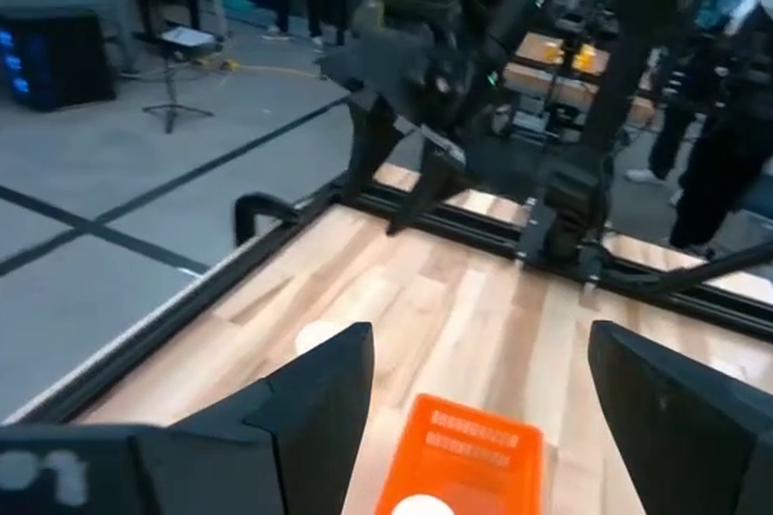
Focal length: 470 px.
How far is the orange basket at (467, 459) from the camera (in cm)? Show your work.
Real size ~ 11.8 cm
Edge pixels: (395, 454), (541, 454)
Size in the image = 541 - 395 = 146 px
Depth = focal length * real size / size in the image = 470 * 11.8 / 146 = 38.0 cm
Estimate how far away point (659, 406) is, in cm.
7.7
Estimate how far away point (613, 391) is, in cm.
9.3
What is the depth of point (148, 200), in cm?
209.5
